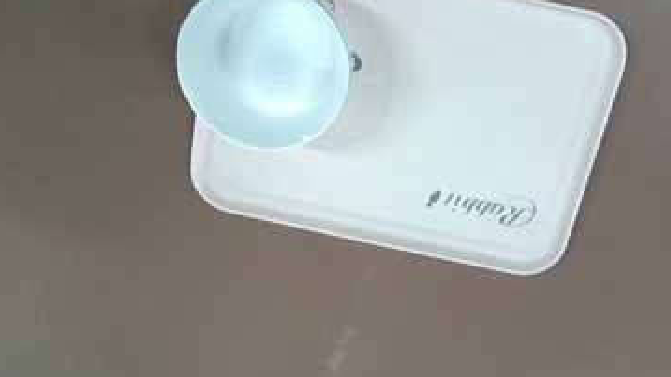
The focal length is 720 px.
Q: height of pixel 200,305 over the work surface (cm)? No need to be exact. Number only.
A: 0
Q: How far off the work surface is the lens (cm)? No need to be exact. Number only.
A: 53
